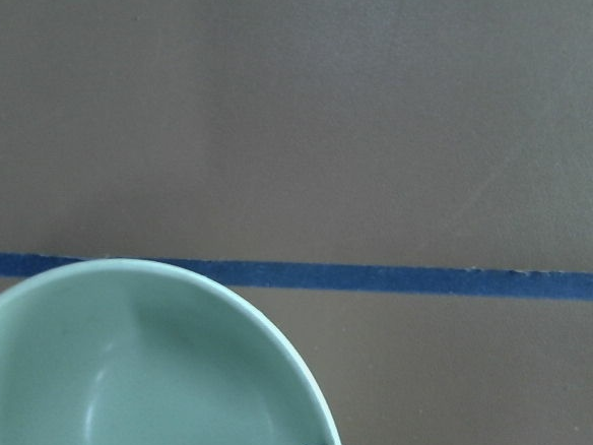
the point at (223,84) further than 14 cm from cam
Yep
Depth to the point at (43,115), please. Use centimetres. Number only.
19.1
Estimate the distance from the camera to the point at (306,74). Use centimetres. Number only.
18.3
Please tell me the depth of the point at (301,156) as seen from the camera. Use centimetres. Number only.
18.2
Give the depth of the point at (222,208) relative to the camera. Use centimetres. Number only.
18.3
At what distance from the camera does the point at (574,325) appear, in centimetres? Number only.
17.1
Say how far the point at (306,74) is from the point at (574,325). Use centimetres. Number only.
13.6
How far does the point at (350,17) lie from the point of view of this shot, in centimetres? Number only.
18.2
